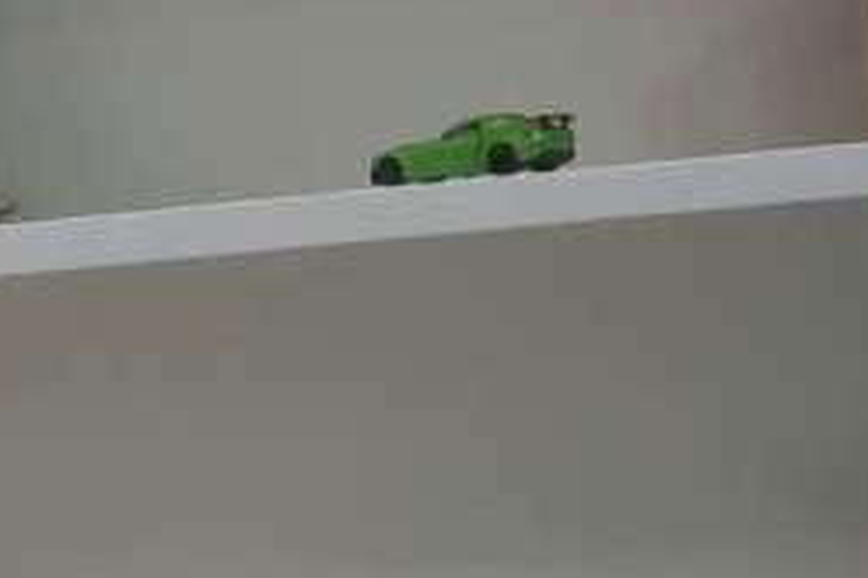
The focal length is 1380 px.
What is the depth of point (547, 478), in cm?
74.2
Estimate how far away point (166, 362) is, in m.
0.741
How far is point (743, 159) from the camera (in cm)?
47.6
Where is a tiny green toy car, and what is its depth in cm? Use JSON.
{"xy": [474, 148], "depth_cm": 52.1}
